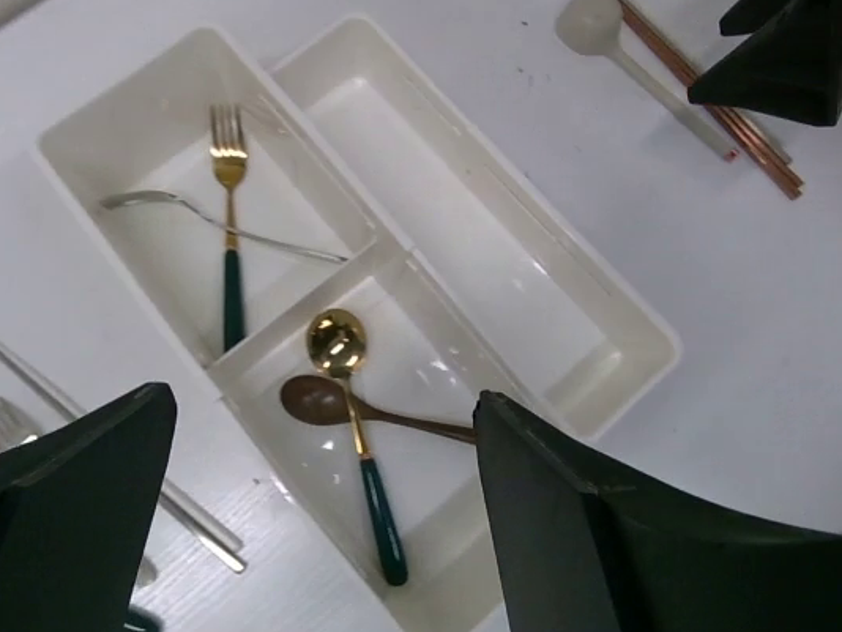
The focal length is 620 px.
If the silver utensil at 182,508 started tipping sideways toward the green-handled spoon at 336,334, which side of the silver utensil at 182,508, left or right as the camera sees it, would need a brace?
Right
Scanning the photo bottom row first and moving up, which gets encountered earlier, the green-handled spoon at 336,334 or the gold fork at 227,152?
The green-handled spoon
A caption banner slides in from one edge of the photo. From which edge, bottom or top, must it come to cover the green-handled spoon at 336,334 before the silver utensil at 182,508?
Top
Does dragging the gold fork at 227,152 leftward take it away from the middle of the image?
Yes
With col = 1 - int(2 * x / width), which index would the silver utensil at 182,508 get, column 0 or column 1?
Column 1
